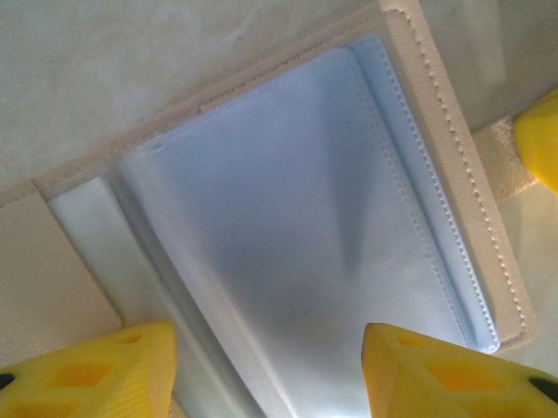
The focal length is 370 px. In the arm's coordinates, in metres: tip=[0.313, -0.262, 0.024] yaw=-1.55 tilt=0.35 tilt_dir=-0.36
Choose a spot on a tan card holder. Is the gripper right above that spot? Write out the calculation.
Tan card holder: pixel (457, 167)
Going straight down, the gripper lands at: (264, 322)
Gap right in the image ≈ 0.055 m
Gap up in the image ≈ 0.044 m
Image right, in the arm's axes = (cos(yaw), sin(yaw)) = (cos(-1.55), sin(-1.55)) = (0.021, -1.000)
Image up, in the arm's axes = (-sin(yaw), cos(yaw)) = (1.000, 0.021)
Move = gap right × image right + gap up × image up = 0.055 × (0.021, -1.000) + 0.044 × (1.000, 0.021) = (0.045, -0.054) m
Target = tip + move = (0.313, -0.262) + (0.045, -0.054) = (0.358, -0.316) m
Length of the move = √(0.045² + (-0.054)²) = 0.070 m
Lined up (within 0.02 m)? 0.070 ≥ 0.02, so no
